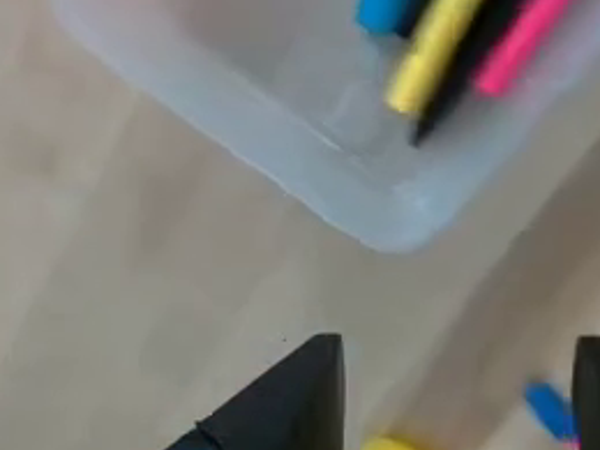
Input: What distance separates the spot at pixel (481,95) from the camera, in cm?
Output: 23.6 cm
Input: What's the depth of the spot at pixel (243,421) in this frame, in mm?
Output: 78 mm
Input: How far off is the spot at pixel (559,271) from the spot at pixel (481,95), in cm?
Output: 6.7 cm
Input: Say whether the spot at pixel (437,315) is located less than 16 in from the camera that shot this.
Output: Yes
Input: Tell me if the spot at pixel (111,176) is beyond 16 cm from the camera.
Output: Yes
